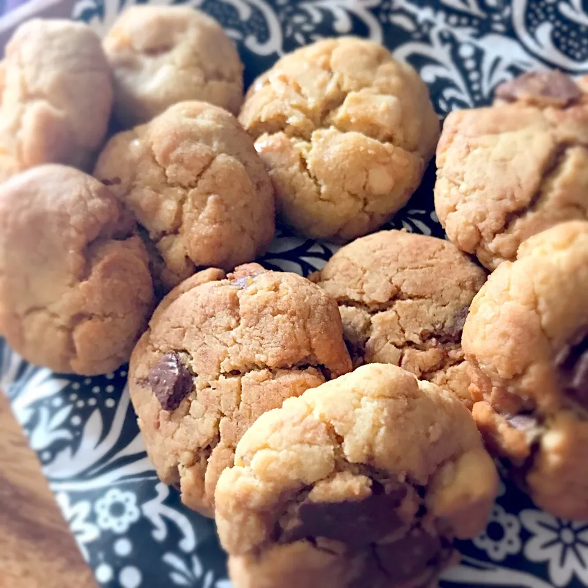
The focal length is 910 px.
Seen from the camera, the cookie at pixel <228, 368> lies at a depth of 23 cm.
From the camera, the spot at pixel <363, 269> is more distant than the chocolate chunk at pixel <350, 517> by 5 cm.
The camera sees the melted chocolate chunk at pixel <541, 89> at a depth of 25 cm.
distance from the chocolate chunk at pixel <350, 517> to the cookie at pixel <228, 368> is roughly 5 cm
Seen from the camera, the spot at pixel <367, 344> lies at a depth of 24 cm.
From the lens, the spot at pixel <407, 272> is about 24 cm away.
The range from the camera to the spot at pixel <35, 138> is 26 cm.
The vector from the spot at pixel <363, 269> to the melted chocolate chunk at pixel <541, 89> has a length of 7 cm.
